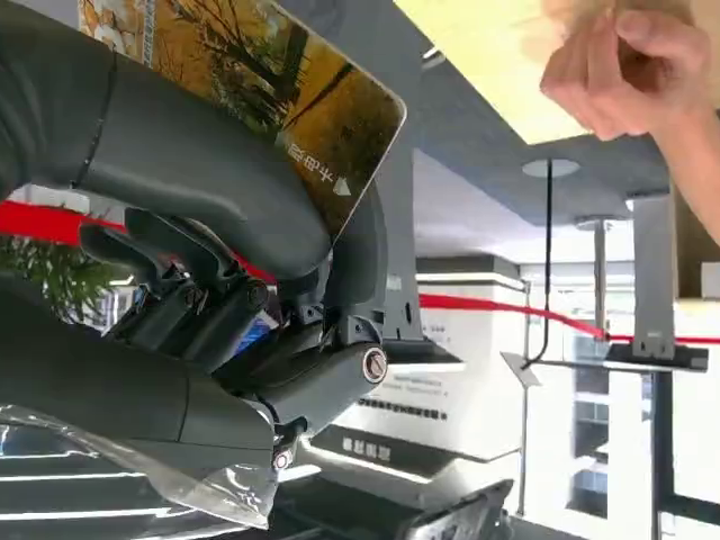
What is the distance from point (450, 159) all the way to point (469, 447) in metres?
3.082

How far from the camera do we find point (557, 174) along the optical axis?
2665 millimetres

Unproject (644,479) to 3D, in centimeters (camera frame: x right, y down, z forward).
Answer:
(232.4, 172.3, 410.0)

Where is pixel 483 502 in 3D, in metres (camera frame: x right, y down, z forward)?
(0.719, 1.365, 2.885)

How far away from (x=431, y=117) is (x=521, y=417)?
3.457 metres

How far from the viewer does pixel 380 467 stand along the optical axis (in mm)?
4935

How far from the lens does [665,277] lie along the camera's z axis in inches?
109.30

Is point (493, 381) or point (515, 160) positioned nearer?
point (515, 160)

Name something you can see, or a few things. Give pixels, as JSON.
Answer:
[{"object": "card", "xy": [302, 90]}]

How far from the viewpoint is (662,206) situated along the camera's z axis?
9.190 ft

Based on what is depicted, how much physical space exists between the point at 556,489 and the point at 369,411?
185.3 cm

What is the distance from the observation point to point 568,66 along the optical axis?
332mm

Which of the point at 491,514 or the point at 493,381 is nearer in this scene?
the point at 491,514

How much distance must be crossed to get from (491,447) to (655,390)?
1.441 m

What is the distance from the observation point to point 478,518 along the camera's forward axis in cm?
286.2

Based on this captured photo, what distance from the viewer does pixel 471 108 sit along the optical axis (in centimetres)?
199.0

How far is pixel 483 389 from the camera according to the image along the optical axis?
4.609 metres

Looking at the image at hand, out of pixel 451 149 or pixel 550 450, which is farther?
pixel 550 450
